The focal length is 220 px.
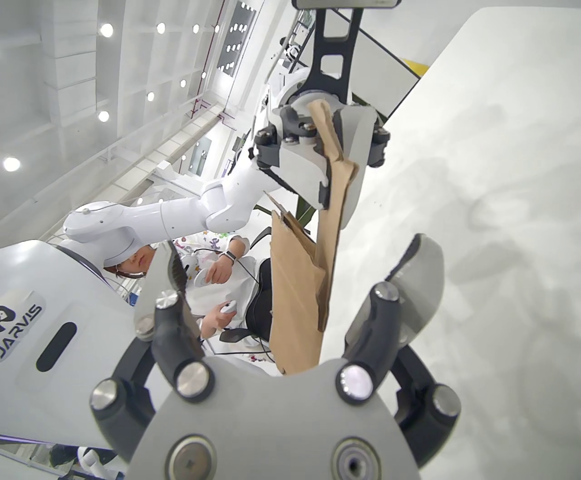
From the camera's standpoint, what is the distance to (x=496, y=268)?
7.71 inches

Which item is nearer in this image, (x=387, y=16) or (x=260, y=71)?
(x=387, y=16)

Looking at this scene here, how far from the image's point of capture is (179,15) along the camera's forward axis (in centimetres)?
392.5

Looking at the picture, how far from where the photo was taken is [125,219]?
1.486 feet

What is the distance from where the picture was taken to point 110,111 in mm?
4005

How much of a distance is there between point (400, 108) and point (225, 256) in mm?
800

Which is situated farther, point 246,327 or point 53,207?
point 53,207

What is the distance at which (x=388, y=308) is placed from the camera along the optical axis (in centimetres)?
7.2

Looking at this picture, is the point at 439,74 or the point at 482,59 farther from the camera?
the point at 439,74

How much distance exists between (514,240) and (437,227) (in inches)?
3.46

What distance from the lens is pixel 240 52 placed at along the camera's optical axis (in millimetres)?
5066

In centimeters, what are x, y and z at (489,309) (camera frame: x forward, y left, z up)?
(18.7, -18.9, -8.1)

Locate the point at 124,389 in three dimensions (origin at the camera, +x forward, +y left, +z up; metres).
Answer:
(0.061, 0.051, -0.052)

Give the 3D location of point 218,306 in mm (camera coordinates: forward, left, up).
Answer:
(886, 291, -345)

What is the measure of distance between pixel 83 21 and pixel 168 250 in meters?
5.214

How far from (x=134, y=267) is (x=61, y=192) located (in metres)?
4.477

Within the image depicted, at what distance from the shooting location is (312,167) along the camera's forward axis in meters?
0.113

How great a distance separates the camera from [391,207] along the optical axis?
0.370 metres

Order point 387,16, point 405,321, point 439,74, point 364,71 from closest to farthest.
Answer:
1. point 405,321
2. point 439,74
3. point 364,71
4. point 387,16

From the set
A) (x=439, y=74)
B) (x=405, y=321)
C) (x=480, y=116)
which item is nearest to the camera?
(x=405, y=321)

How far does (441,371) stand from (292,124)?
268mm

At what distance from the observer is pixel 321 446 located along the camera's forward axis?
0.045 m

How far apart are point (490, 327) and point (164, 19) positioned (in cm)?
581.4
